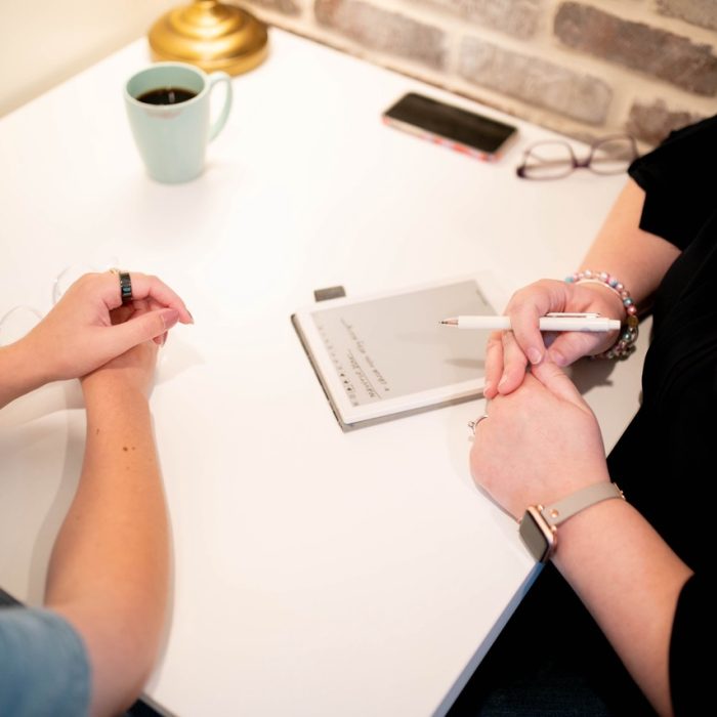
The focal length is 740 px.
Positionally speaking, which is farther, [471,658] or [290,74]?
[290,74]

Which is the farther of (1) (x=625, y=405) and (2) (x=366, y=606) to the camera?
(1) (x=625, y=405)

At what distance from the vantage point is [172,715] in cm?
53

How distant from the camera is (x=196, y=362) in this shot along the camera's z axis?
769mm

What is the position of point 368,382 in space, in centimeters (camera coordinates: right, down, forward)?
(1, 2, 75)

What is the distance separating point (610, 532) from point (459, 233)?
0.45m

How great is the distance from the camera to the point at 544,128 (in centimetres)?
112

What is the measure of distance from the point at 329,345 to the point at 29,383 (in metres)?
0.29

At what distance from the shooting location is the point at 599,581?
601 mm

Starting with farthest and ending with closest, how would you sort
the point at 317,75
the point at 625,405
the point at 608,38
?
the point at 317,75, the point at 608,38, the point at 625,405

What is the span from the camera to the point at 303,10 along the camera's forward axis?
126 centimetres

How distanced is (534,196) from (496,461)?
0.47 m

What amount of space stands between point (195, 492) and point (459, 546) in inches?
9.3

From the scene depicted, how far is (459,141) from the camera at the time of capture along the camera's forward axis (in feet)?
3.48

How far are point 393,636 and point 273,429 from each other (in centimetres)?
23

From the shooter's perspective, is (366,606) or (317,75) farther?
(317,75)

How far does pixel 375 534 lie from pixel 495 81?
807 mm

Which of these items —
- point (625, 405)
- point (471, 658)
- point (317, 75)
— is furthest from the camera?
point (317, 75)

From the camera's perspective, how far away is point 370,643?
571 millimetres

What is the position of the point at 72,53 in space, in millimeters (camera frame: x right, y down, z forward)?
(-451, -480, 1165)

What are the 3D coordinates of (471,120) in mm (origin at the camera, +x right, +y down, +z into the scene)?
(169, -355, 1104)

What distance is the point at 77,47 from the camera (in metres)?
1.17

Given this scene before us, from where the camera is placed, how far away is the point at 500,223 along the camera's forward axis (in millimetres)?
952
